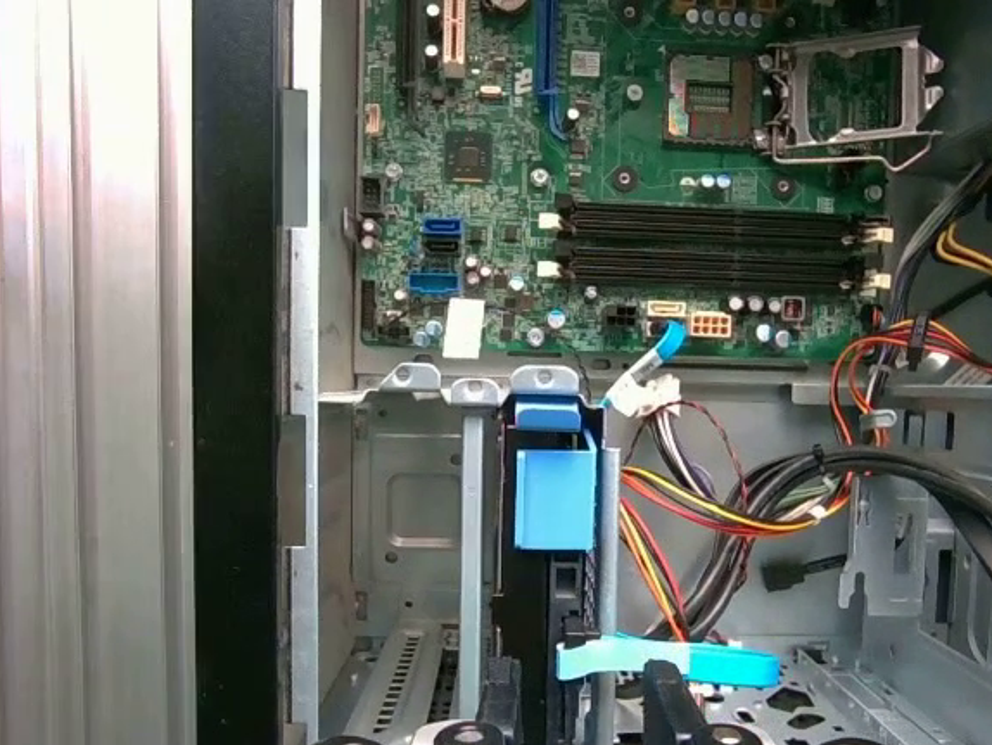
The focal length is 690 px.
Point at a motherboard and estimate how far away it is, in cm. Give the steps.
Location: (572, 168)
Edges: (360, 179), (885, 179)
Size in the image = 885 - 360 = 525 px
Actual size ≈ 24.1 cm
Distance from the camera = focal length * actual size / size in the image = 690 * 24.1 / 525 = 31.7 cm
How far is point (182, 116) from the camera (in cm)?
31.7
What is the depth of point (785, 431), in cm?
33.7
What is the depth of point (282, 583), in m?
0.16
